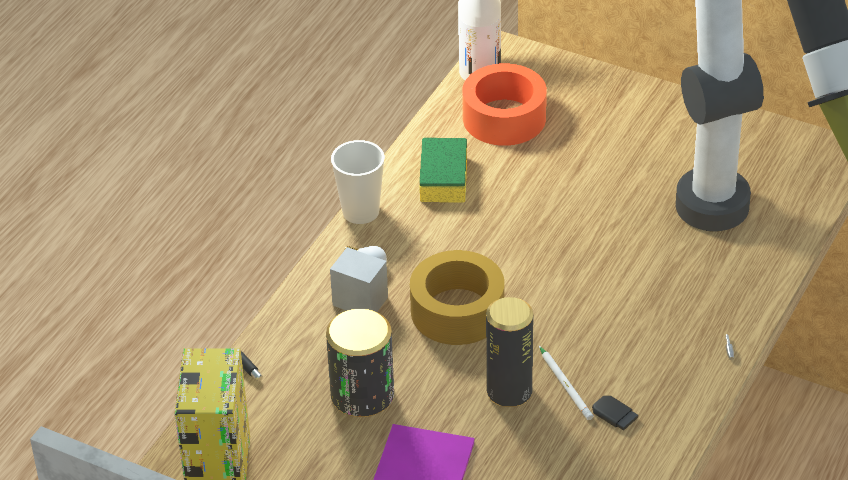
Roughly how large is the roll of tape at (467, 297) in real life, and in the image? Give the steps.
Real size ~ 11.1 cm
Edges: (410, 297), (504, 297)
Size in the image = 504 - 410 = 94 px
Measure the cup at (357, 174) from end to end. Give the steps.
Real size ~ 10.4 cm
Edges: (357, 140), (357, 223)
Size in the image = 223 - 140 = 83 px
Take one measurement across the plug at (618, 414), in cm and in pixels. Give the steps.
Real size ~ 4.7 cm
Edges: (597, 401), (631, 422)
Size in the image = sqrt((631 - 597)**2 + (422 - 401)**2) = 40 px
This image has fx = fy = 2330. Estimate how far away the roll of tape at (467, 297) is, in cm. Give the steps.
Depth = focal length * real size / size in the image = 2330 * 11.1 / 94 = 275.1 cm
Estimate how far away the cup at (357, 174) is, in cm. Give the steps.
Depth = focal length * real size / size in the image = 2330 * 10.4 / 83 = 292.0 cm
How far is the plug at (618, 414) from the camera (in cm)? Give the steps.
Depth = focal length * real size / size in the image = 2330 * 4.7 / 40 = 273.8 cm
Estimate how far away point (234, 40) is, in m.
4.17
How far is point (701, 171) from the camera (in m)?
2.86
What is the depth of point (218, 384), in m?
2.53
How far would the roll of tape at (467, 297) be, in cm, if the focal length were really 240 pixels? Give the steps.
Depth = focal length * real size / size in the image = 240 * 11.1 / 94 = 28.3 cm
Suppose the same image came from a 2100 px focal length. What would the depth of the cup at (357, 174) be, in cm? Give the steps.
Depth = focal length * real size / size in the image = 2100 * 10.4 / 83 = 263.1 cm
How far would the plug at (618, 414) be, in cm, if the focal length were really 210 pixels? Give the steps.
Depth = focal length * real size / size in the image = 210 * 4.7 / 40 = 24.7 cm
